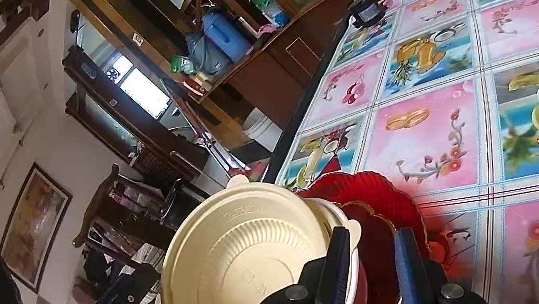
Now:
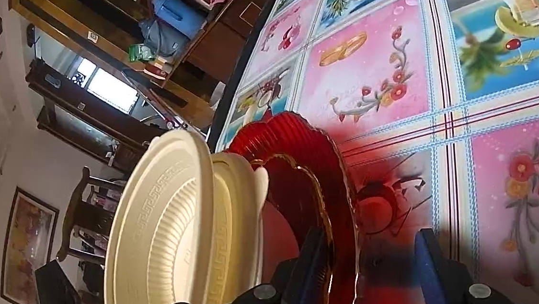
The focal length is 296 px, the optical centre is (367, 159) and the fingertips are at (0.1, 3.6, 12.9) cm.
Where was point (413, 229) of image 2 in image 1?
[459, 265]
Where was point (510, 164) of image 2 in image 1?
[529, 227]
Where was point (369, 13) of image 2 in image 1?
[431, 91]
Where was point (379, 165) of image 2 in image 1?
[437, 219]
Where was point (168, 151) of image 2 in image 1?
[257, 195]
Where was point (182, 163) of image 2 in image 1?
[268, 205]
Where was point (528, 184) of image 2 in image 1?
out of view
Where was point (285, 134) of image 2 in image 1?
[368, 189]
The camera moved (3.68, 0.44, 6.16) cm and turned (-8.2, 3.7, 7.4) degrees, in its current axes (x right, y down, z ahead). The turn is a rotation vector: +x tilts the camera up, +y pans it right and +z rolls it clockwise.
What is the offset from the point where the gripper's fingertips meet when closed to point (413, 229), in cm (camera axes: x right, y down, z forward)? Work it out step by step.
Same point in image 1: (459, 265)
Lens distortion: too large to triangulate
Depth by eye ≈ 14.1 cm
Right of the camera = (x - centre x) * depth / focal length = (413 - 367) * 14.1 / 296 = 2.2 cm
Down from the camera = (y - centre y) * depth / focal length = (229 - 159) * 14.1 / 296 = 3.3 cm
Offset = (right, down, depth) - fingertips = (2.2, 3.3, 14.1) - (0.1, 3.6, 12.9) = (2.1, -0.3, 1.2) cm
Between the fingers? maybe
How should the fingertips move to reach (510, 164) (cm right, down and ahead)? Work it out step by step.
Same point in image 1: (529, 227)
Lens distortion: too large to triangulate
Depth by eye ≈ 12.4 cm
Right of the camera ≈ 6.5 cm
Down from the camera ≈ 0.2 cm
Offset = (right, down, depth) - fingertips = (6.5, 0.2, 12.4) - (0.1, 3.6, 12.9) = (6.4, -3.4, -0.5) cm
Between the fingers? no
